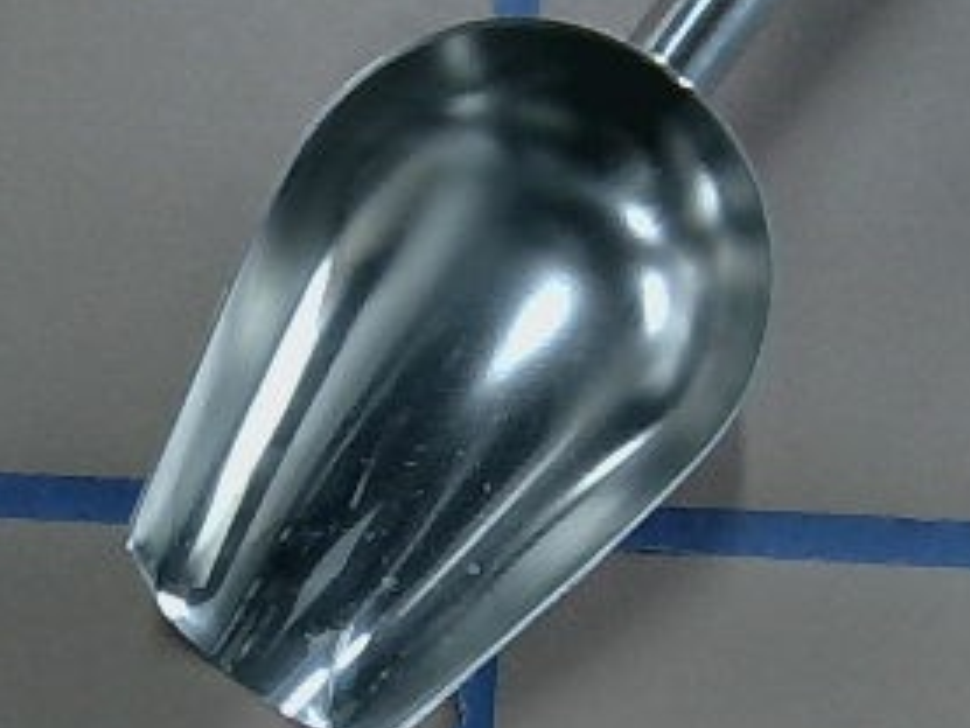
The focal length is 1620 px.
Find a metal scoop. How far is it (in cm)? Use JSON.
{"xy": [488, 327], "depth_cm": 31.9}
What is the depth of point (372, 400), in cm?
32.2
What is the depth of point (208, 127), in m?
0.351
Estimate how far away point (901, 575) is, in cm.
33.5
